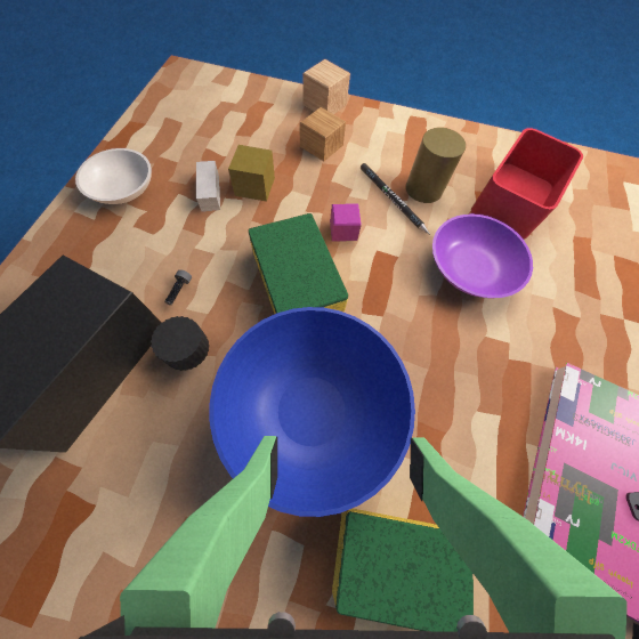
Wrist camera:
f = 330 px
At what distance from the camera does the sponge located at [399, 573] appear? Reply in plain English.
The camera is 22.0 centimetres from the sponge located at [399, 573].
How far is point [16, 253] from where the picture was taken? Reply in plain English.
The depth is 34.9 centimetres.
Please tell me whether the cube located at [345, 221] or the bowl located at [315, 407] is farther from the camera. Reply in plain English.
That's the cube.
